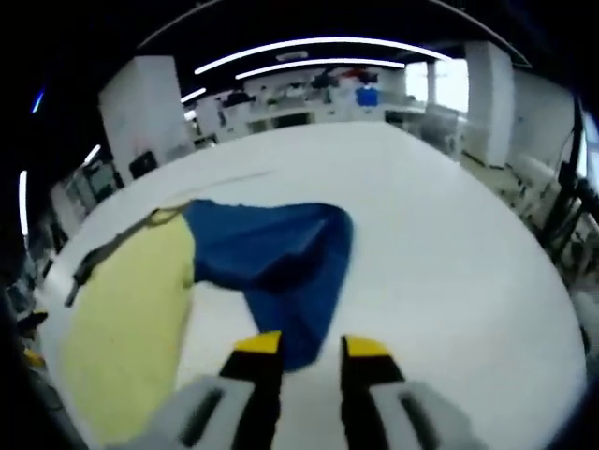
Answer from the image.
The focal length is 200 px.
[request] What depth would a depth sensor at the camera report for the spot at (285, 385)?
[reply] 0.107m
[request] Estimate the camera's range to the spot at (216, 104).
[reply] 1.713m
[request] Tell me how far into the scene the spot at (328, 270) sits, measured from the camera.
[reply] 0.170m
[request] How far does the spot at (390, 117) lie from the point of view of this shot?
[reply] 2.276m
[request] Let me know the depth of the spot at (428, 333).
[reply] 0.116m
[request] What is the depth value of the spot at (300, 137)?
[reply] 0.617m
